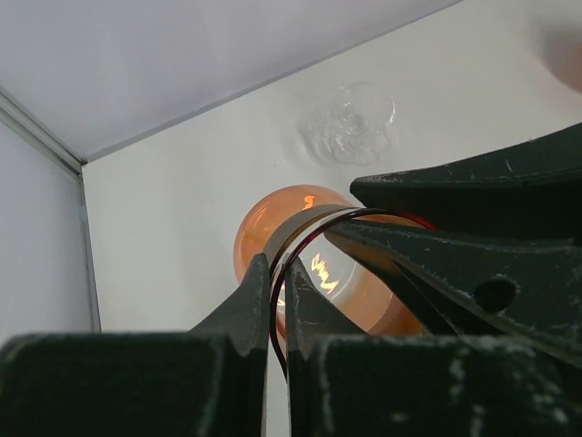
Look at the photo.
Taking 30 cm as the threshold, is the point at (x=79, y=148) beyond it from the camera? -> yes
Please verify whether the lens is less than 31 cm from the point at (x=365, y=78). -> no
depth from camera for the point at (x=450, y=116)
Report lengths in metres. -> 0.627 m
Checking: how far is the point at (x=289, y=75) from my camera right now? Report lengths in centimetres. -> 73.8 cm
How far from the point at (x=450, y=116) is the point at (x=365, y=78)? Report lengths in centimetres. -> 16.8 cm
